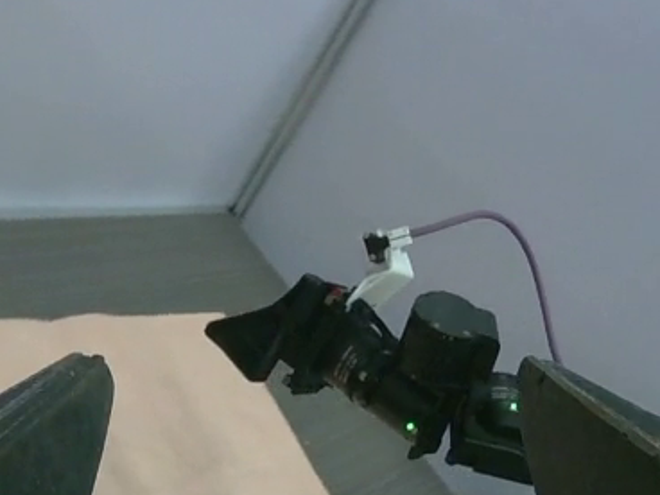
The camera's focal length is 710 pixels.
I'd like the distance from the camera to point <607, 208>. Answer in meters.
~0.899 m
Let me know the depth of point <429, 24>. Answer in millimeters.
~1057 mm
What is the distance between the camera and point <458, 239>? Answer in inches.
~40.8 in
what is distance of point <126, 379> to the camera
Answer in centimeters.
~84.1 cm
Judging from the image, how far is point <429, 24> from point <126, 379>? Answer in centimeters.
~66.4 cm
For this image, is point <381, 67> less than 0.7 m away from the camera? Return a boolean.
false
